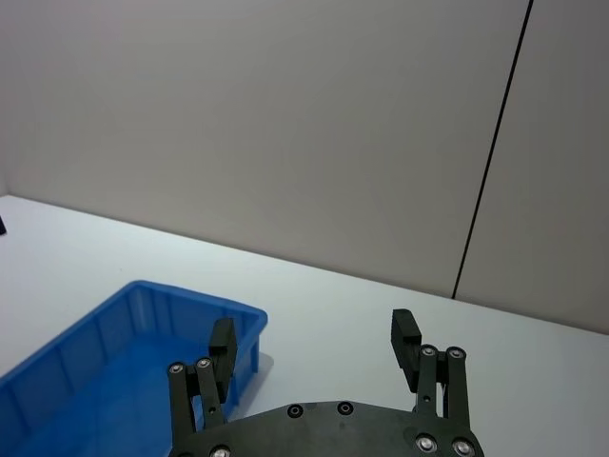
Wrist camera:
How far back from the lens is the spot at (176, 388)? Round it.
13 cm
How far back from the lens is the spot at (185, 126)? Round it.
64 cm
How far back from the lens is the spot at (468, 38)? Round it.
45 cm
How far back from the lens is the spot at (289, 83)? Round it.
55 cm
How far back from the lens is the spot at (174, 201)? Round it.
71 cm
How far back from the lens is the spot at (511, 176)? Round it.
49 cm
